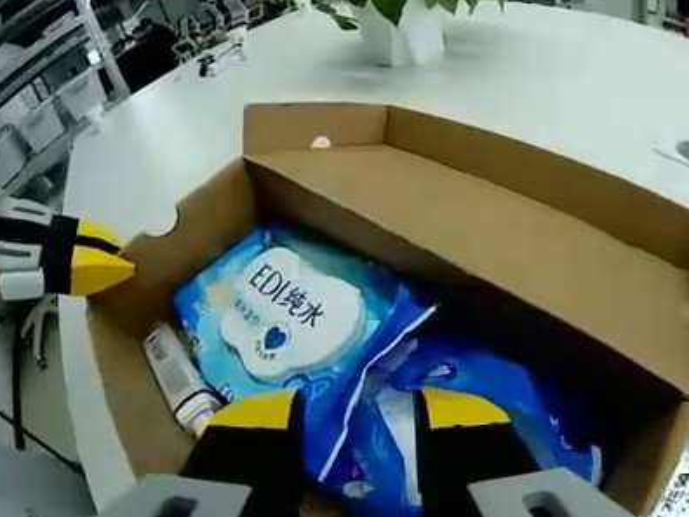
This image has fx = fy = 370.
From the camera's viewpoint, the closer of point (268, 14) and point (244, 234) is point (244, 234).
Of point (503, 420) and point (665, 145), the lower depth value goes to point (503, 420).
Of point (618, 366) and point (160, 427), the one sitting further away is point (160, 427).
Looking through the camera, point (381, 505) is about 113 mm away.
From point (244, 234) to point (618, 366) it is 256 mm.
